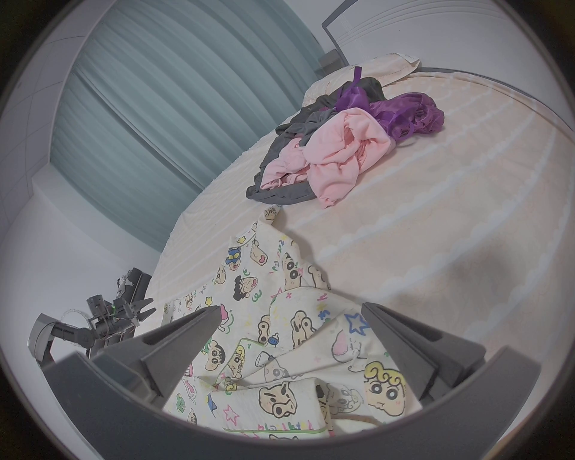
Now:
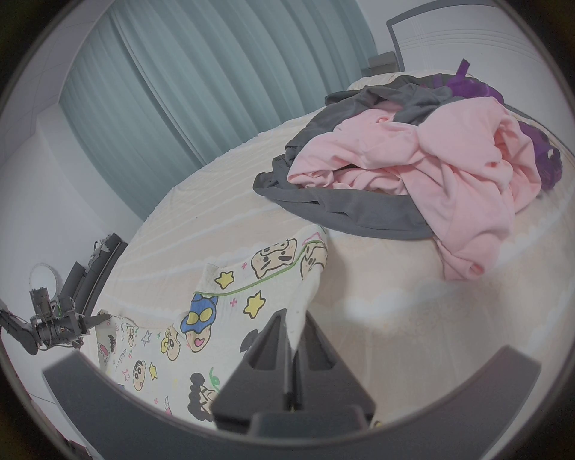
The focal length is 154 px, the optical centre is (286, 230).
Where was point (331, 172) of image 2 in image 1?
[279, 179]
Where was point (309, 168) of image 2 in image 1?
[269, 180]
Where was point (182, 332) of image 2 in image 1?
[227, 264]
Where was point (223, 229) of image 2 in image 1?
[235, 223]
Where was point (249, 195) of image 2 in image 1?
[245, 201]
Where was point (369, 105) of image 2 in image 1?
[291, 137]
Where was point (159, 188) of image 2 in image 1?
[166, 218]
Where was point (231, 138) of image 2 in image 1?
[219, 159]
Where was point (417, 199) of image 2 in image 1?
[309, 181]
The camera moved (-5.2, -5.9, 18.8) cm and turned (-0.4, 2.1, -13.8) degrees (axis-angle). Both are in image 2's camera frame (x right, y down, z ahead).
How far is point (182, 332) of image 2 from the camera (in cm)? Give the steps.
In image 1: (227, 264)
Lens distortion: too large to triangulate
Depth by eye ~ 11.1 cm
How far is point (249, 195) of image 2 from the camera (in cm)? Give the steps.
In image 1: (245, 201)
Lens distortion: small
With the camera's turn undone = (245, 201) rotated by (0.4, -2.1, 13.8) degrees = (247, 190)
Parallax in y = 190 - 195 = -5 px, too small to triangulate
Depth by eye ~ 28.5 cm
